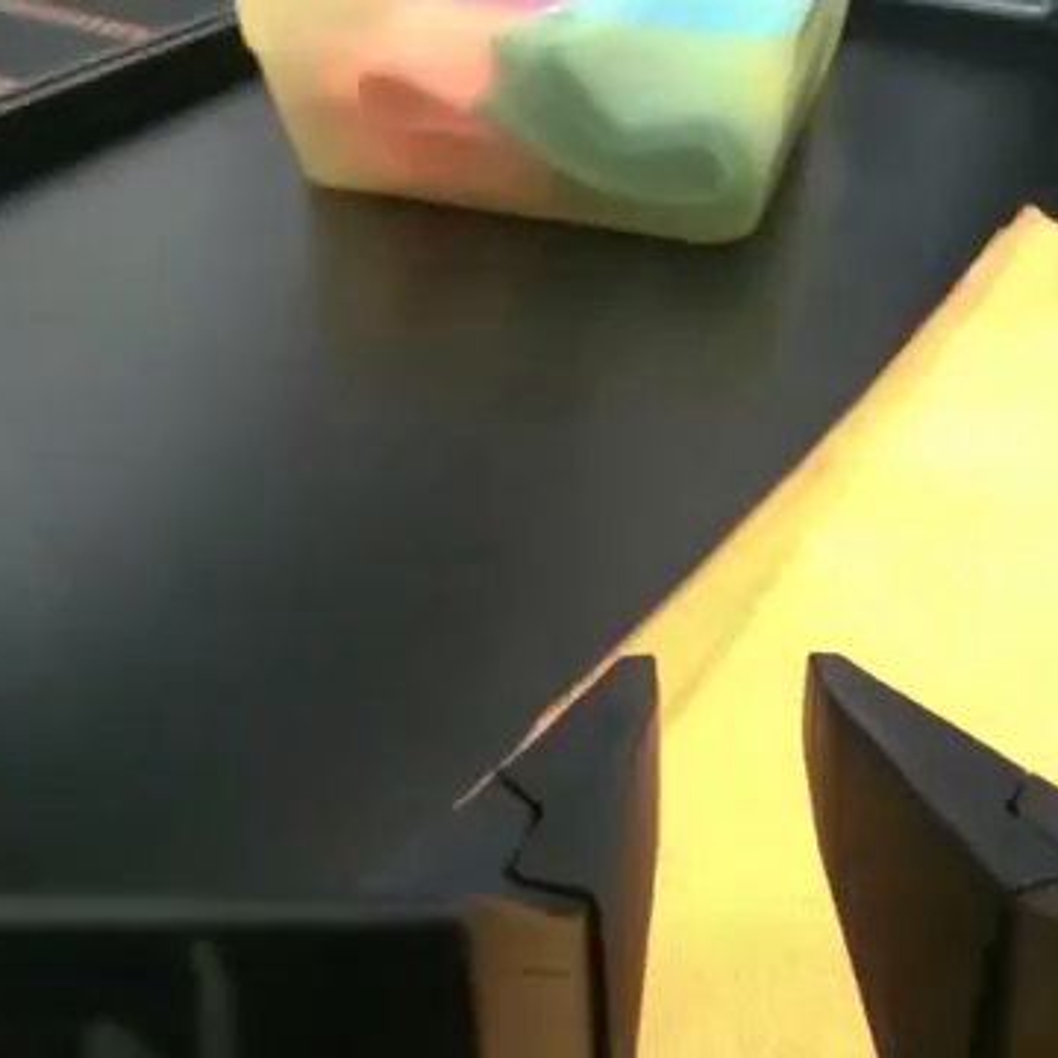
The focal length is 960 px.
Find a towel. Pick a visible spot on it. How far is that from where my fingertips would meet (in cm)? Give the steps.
Where the fingertips would meet: at (736, 704), depth: about 11.0 cm
Towel: at (650, 107), depth: about 28.8 cm
Ahead = object depth - fingertip depth = 28.8 - 11.0 = 17.8 cm
Right of the fingertips: about -0.9 cm
Down from the fingertips: about -15.0 cm
Straight-line distance = sqrt(ahead^2 + right^2 + down^2) = sqrt(17.8^2 + (-0.9)^2 + (-15.0)^2) = 23.3 cm
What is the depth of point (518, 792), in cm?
7.2
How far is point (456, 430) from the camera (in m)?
0.242
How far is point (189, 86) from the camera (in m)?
0.401
